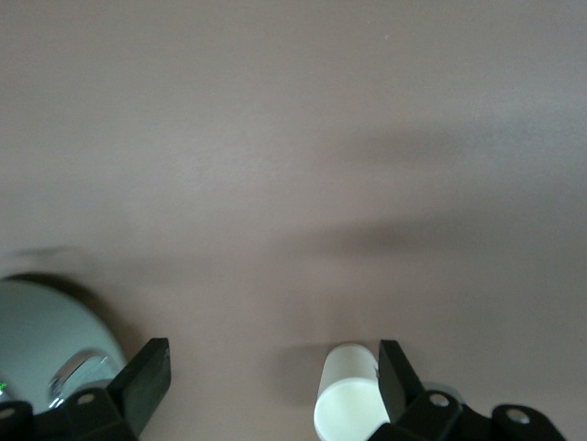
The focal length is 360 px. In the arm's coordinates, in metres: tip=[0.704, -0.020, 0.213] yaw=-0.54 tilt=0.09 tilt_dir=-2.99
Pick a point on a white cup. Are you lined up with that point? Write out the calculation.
White cup: pixel (349, 411)
Going straight down, the gripper lands at: (300, 253)
Error right in the picture: about 0.046 m
Error up in the picture: about -0.127 m
Picture right, in the arm's axes = (cos(yaw), sin(yaw)) = (cos(-0.54), sin(-0.54)) = (0.858, -0.514)
Picture up, in the arm's axes = (-sin(yaw), cos(yaw)) = (0.514, 0.858)
Move = error right * picture right + error up * picture up = 0.046 * (0.858, -0.514) + (-0.127) * (0.514, 0.858) = (-0.026, -0.133) m
Goal = tip + move = (0.704, -0.020) + (-0.026, -0.133) = (0.678, -0.153) m
Length of the move = sqrt((-0.026)^2 + (-0.133)^2) = 0.136 m
Lined up (within 0.02 m)? 0.136 >= 0.02, so no
